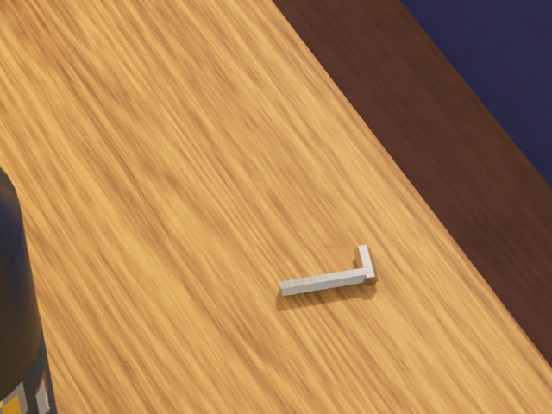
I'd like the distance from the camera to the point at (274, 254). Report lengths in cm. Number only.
115
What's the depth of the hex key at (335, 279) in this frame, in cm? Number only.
113
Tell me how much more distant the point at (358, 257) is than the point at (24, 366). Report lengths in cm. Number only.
22
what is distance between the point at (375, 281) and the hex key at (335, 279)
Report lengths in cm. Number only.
2
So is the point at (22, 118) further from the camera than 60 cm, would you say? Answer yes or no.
yes
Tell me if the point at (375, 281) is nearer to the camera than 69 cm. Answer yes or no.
no
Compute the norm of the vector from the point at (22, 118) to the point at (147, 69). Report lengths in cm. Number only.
7
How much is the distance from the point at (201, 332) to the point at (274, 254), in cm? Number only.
6
